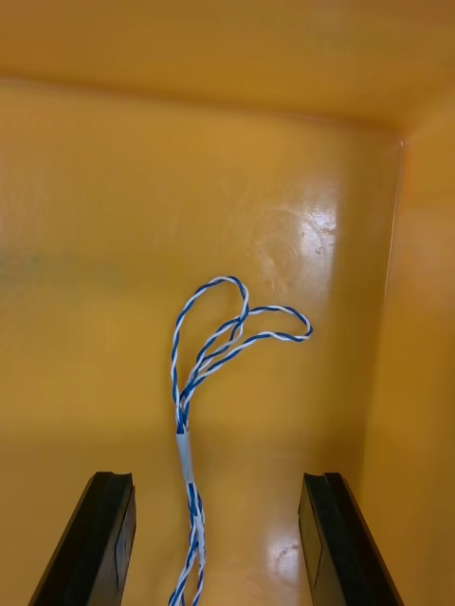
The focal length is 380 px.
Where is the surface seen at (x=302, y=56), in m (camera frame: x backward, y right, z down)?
(-0.110, 0.025, -0.073)

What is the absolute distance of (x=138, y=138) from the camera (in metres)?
0.14

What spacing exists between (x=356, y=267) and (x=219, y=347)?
0.07m

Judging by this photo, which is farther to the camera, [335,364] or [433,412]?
[335,364]

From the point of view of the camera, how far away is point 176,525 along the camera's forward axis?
152 mm

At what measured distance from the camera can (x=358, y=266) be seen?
0.501 ft

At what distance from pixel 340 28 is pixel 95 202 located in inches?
3.72

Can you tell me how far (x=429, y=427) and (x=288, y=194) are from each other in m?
0.10

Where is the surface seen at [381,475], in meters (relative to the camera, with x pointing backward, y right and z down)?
(-0.151, 0.066, 0.071)

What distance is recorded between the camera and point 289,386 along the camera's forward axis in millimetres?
153

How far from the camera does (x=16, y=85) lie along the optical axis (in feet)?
0.43

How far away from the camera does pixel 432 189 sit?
13.4 cm

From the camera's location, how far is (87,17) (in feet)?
0.33

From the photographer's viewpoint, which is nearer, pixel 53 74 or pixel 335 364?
pixel 53 74

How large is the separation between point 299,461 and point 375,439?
0.110 feet

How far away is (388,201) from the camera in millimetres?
152

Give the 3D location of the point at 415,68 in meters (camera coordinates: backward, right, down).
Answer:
(-0.111, 0.059, -0.070)

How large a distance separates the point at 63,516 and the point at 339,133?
0.19 meters

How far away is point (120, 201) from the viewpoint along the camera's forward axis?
5.47 inches

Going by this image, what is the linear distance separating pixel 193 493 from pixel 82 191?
12.5 centimetres
